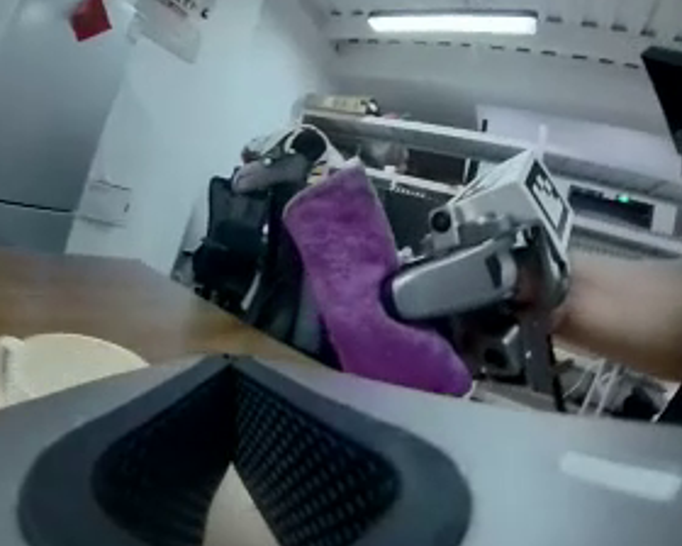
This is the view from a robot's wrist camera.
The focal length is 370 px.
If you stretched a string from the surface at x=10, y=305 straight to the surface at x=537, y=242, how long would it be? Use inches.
Just about 20.3 in.

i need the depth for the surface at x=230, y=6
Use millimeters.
Close to 1864 mm.

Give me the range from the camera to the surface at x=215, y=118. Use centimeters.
217.1 cm, roughly.

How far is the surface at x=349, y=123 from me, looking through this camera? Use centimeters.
Depth: 310.6 cm.

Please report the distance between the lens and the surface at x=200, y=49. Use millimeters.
The depth is 1809 mm.

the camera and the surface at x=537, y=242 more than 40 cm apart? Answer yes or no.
No.

